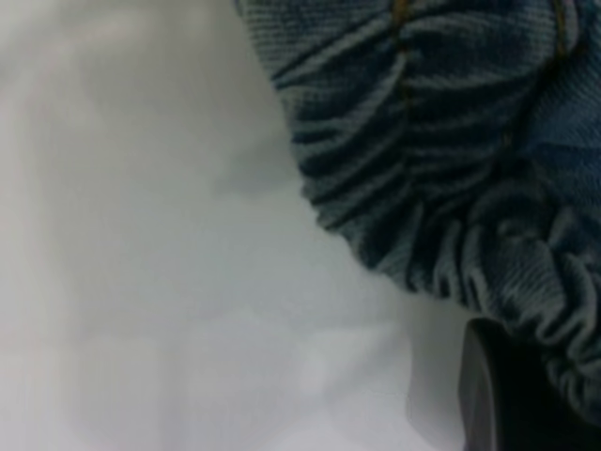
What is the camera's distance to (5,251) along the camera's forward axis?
0.132m

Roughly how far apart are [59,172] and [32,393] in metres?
0.058

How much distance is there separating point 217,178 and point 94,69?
0.035 metres

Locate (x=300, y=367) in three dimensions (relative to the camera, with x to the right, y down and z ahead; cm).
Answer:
(-0.2, 3.7, 15.6)

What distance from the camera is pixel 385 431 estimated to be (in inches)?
6.53

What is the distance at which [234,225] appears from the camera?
140 mm

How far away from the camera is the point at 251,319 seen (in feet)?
0.489

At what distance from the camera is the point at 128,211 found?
0.136 metres

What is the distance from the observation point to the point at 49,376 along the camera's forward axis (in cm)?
14.5

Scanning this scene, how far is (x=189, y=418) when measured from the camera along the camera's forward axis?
156 mm

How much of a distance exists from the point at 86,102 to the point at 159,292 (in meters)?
0.048

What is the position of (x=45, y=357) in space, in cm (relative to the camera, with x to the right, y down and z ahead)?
(-6.5, 3.1, 14.4)

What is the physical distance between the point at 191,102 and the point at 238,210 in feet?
0.090

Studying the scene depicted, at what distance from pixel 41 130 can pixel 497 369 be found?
4.16 inches

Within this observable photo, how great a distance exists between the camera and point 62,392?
0.147 metres

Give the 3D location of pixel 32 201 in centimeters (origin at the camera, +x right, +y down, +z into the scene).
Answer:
(-6.2, -0.7, 13.1)

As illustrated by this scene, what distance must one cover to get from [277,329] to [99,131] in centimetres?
6.5

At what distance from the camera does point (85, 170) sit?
13.1 cm

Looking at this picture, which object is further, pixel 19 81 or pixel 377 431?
pixel 377 431
